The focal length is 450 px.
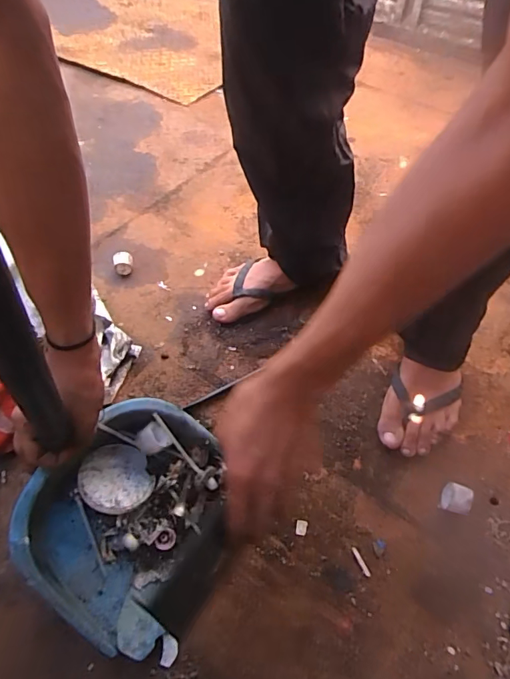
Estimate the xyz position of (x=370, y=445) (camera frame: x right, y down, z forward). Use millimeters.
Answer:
(158, 144, 618)

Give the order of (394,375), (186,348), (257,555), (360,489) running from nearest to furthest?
(257,555)
(360,489)
(394,375)
(186,348)

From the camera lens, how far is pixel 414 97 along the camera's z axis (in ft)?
4.159

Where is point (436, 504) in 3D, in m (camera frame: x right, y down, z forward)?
(0.225, 0.205, 0.562)

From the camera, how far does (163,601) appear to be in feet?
1.568

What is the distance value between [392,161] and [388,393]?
2.146ft

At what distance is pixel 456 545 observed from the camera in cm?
53.6

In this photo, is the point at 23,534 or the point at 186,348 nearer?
the point at 23,534

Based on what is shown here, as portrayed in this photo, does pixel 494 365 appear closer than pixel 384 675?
No

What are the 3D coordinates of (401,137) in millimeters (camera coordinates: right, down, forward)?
(344, -474, 1064)

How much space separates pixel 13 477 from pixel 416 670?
506 mm

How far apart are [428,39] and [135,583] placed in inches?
60.81

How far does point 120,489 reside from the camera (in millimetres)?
512

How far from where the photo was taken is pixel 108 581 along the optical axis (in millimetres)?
485

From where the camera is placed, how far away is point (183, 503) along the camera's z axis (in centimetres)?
52.1

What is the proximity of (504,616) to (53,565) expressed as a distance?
1.577 feet

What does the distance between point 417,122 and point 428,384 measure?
0.938m

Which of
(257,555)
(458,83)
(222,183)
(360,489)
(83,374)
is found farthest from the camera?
(458,83)

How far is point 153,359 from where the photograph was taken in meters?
0.699

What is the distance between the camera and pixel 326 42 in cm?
44.1

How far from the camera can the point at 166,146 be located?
3.525 ft

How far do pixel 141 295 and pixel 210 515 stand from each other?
0.416 metres

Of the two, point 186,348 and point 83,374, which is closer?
point 83,374
